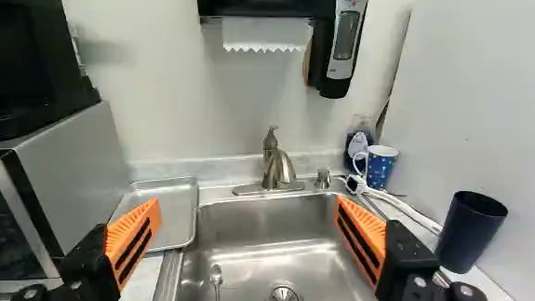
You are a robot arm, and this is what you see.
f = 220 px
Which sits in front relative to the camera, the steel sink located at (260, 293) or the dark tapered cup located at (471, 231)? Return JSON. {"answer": "dark tapered cup"}
